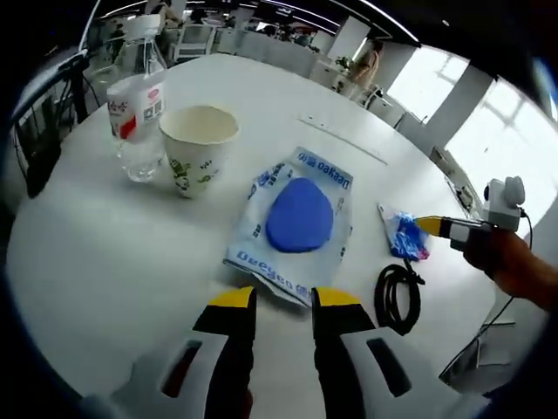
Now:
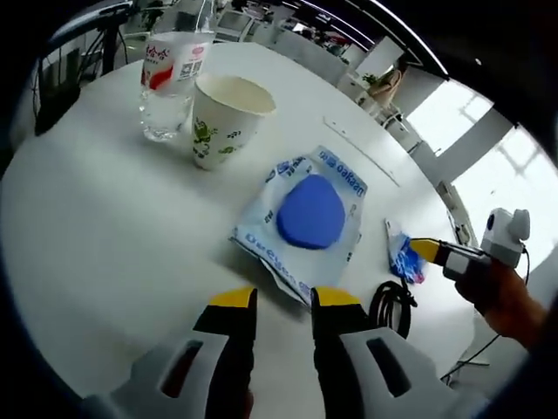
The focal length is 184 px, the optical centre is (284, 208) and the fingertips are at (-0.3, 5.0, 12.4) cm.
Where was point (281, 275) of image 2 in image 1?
[276, 283]
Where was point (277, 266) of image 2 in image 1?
[271, 276]
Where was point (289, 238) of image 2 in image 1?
[280, 247]
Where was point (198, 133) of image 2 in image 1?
[175, 170]
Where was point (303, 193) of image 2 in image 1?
[288, 199]
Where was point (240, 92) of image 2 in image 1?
[202, 123]
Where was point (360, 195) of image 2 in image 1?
[346, 187]
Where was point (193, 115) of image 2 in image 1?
[166, 153]
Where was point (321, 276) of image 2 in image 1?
[316, 276]
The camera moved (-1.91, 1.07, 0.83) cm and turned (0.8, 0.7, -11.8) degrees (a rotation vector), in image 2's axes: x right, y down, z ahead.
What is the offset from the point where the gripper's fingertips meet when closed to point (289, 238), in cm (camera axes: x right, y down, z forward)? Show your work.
In image 1: (280, 247)
Lens distortion: small
Without the rotation = (280, 247) rotated by (-0.8, -0.7, 11.8) degrees = (270, 248)
Shift in x = 270 - 289 = -19 px
Pixels from centre = 270 - 284 = -14 px
Depth = (focal length × move right - pixels from centre × move ahead) / shift = (184 × (-1.91) - (-14) × 0.83) / (-19) = (-351.44 - (-11.62)) / (-19) = -339.82 / (-19) = 17.9 cm
Right of the camera = (x - centre x) × depth / focal length = (289 - 284) × 17.9 / 184 = 0.5 cm
Down from the camera = (y - centre y) × depth / focal length = (238 - 208) × 17.9 / 184 = 2.9 cm
From the fingertips = (right, down, depth) - fingertips = (0.5, 2.9, 17.9) - (-0.3, 5.0, 12.4) = (0.8, -2.1, 5.5) cm
Would closing now pinch that exact spot? no
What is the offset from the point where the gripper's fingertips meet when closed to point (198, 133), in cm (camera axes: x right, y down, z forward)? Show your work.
In image 1: (175, 170)
Lens distortion: significant, but it mostly cancels in the depth
Without the rotation = (175, 170) rotated by (-0.8, -0.7, 11.8) degrees = (182, 151)
Shift in y = 151 - 133 = 18 px
Pixels from centre = 151 - 208 = -57 px
Depth = (focal length × move down - pixels from centre × move ahead) / shift = (184 × 1.07 - (-57) × 0.83) / 18 = (196.88 - (-47.31)) / 18 = 244.19 / 18 = 13.6 cm
Right of the camera ≈ -7.3 cm
Down from the camera ≈ -6.3 cm
From the fingertips = (right, down, depth) - fingertips = (-7.3, -6.3, 13.6) - (-0.3, 5.0, 12.4) = (-7.0, -11.3, 1.2) cm
Would closing now pinch that exact spot? no
